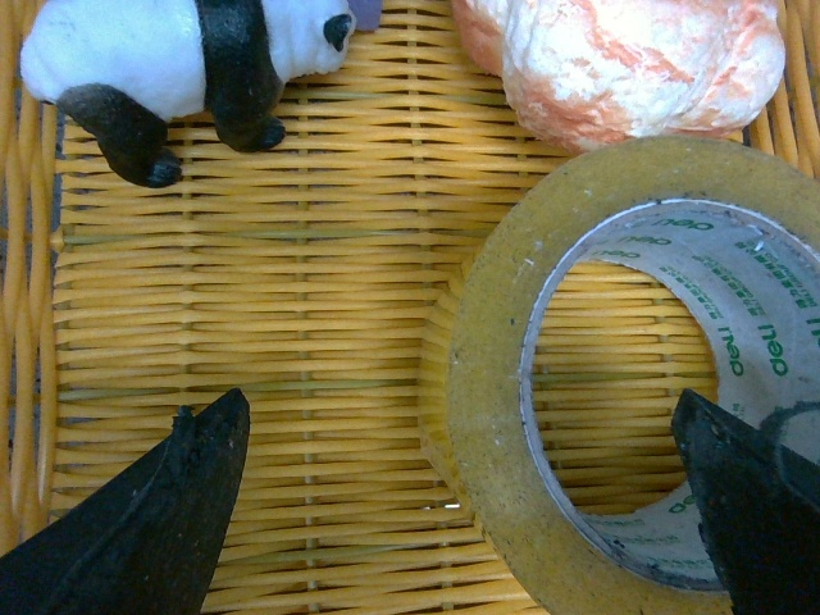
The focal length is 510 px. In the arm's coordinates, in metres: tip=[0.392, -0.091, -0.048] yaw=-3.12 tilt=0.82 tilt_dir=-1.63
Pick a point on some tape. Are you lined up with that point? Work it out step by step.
Tape: at (493, 372)
Spot straight below the gripper: (460, 408)
Offset right in the image ≈ 0.005 m
Offset up in the image ≈ 0.007 m
Image right, in the arm's axes = (cos(yaw), sin(yaw)) = (cos(-3.12), sin(-3.12)) = (-1.000, -0.022)
Image up, in the arm's axes = (-sin(yaw), cos(yaw)) = (0.022, -1.000)
Move = offset right * image right + offset up * image up = 0.005 * (-1.000, -0.022) + 0.007 * (0.022, -1.000) = (-0.005, -0.007) m
New position = tip + move = (0.392, -0.091) + (-0.005, -0.007) = (0.387, -0.098) m
Distance to move = sqrt((-0.005)^2 + (-0.007)^2) = 0.009 m
Lined up (within 0.02 m)? 0.009 < 0.02, so yes
